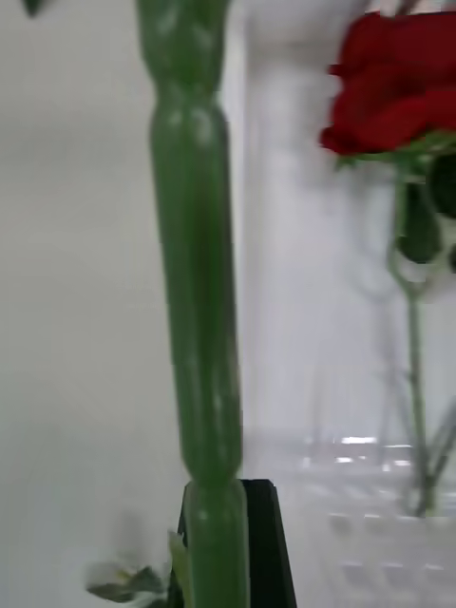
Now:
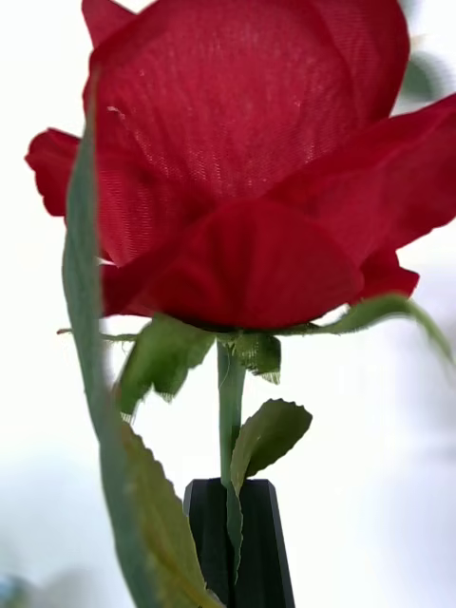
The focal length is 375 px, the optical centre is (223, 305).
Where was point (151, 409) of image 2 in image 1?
out of view
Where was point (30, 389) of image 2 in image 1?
out of view
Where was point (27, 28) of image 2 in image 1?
out of view
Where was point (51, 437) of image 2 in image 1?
out of view
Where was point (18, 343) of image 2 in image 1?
out of view
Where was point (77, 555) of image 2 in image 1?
out of view
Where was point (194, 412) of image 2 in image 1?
out of view
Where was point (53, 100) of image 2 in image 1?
out of view
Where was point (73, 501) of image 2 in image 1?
out of view
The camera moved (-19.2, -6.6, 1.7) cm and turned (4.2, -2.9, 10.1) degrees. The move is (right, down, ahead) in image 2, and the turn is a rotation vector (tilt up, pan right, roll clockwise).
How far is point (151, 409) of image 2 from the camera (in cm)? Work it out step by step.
In image 1: out of view, so can't triangulate
Estimated depth: about 27.0 cm
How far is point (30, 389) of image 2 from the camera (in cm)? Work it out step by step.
In image 1: out of view, so can't triangulate
Estimated depth: about 27.6 cm
